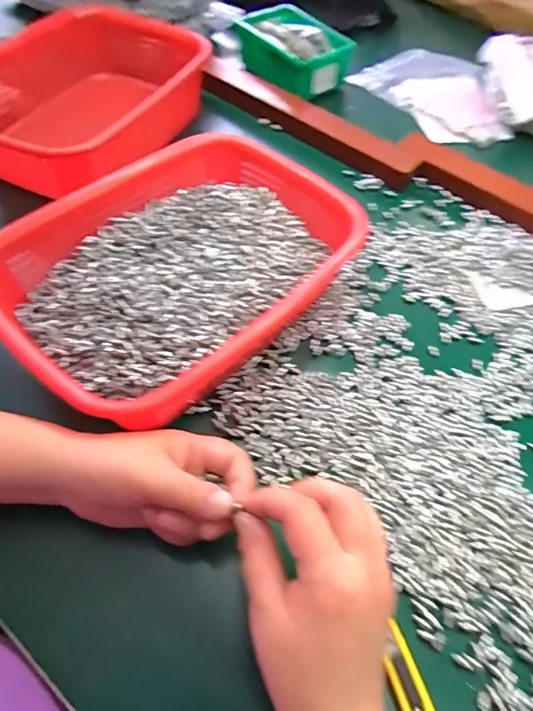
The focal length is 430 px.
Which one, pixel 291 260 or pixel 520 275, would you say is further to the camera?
pixel 520 275

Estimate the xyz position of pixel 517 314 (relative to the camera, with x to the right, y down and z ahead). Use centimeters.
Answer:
(24.0, -3.7, 41.7)

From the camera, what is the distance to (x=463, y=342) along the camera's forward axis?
0.397 m

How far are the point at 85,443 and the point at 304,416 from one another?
0.534 ft

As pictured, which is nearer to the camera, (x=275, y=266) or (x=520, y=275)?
(x=275, y=266)

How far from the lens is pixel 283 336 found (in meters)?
0.387

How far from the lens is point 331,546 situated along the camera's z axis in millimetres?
200

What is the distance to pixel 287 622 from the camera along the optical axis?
19.5 centimetres

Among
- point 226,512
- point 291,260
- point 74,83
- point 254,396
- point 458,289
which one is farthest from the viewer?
point 74,83

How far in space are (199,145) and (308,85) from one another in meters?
0.281

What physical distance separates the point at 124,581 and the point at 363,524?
17.0cm

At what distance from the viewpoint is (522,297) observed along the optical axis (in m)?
0.428

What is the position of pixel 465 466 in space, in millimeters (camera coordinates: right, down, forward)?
(152, 87, 324)

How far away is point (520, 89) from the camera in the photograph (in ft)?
1.889

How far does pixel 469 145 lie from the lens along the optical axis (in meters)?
0.594

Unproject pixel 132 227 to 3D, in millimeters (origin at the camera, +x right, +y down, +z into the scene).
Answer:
(-119, -111, 396)

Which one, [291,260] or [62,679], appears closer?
[62,679]

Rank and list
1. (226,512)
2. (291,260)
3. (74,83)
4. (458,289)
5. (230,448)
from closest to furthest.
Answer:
(226,512) < (230,448) < (291,260) < (458,289) < (74,83)

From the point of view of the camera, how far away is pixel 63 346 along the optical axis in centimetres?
33.0

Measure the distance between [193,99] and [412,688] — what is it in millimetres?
610

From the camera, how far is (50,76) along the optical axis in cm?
56.9

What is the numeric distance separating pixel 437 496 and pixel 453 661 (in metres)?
0.103

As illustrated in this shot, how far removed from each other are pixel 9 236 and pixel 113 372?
0.452ft
